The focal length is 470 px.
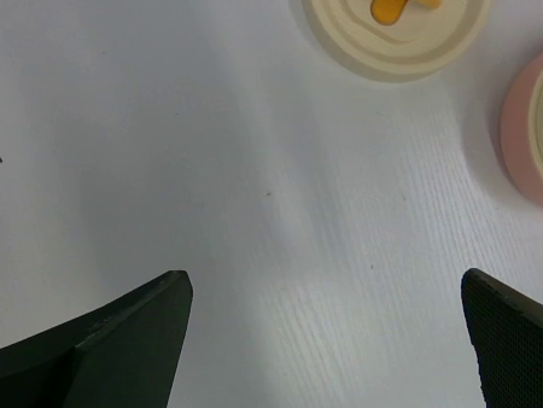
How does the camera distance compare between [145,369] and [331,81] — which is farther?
[331,81]

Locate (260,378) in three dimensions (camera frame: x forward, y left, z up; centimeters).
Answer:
(28.7, 0.7, -10.7)

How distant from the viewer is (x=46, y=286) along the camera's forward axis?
28.0 centimetres

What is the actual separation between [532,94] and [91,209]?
0.856 ft

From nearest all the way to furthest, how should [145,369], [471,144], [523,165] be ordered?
[145,369] → [523,165] → [471,144]

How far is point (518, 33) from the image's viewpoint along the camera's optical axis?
0.967 feet

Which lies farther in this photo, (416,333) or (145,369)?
(416,333)

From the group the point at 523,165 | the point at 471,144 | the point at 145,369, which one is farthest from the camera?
the point at 471,144

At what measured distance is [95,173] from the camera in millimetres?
281

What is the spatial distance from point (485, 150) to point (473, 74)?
0.049 m

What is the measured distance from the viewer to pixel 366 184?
0.951 feet

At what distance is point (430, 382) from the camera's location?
0.294 meters

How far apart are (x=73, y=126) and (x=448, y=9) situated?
9.09 inches

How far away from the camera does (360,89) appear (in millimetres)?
289

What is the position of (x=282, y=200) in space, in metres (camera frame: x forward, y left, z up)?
(0.287, -0.007, 0.002)

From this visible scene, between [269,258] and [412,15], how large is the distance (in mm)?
168

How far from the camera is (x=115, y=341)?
0.102m

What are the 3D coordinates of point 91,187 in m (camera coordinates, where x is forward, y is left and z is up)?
(0.281, 0.102, 0.009)

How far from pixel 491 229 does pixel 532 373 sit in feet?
0.735

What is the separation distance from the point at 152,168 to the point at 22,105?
0.256 ft

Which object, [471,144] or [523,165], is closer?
[523,165]

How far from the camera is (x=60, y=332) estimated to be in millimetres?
99

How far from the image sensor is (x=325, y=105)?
0.944ft
